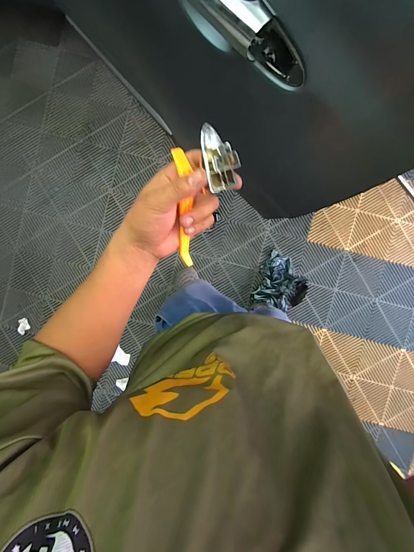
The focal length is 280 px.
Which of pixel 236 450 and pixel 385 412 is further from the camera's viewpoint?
pixel 385 412

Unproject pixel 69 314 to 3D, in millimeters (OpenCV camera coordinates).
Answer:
(-168, 48, 346)

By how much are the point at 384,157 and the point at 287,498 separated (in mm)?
316

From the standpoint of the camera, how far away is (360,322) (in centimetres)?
142.0

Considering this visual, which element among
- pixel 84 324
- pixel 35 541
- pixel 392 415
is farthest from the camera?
pixel 392 415

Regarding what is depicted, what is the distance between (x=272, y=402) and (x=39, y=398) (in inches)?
9.01

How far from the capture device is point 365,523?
209 mm

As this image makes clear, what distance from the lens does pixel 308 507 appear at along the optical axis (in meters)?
0.200

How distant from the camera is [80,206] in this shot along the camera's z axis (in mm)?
1449

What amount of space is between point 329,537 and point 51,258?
155.8cm

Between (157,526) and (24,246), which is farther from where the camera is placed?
(24,246)

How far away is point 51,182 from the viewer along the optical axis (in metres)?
1.417

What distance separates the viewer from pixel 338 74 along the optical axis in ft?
0.853

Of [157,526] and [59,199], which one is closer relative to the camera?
[157,526]

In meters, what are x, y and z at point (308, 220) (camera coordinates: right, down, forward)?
(0.498, -0.269, 1.383)

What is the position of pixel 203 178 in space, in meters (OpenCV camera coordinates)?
(-0.003, -0.090, 0.262)

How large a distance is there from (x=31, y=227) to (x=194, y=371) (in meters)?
1.476

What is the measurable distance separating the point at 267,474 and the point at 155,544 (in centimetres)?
9.9

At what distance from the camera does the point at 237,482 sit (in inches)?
7.82

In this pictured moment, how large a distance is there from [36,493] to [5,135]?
1.727m

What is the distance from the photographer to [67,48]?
51.70 inches

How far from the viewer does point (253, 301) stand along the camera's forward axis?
136.2cm

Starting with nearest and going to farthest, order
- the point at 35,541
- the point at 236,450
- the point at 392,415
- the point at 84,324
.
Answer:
1. the point at 35,541
2. the point at 236,450
3. the point at 84,324
4. the point at 392,415
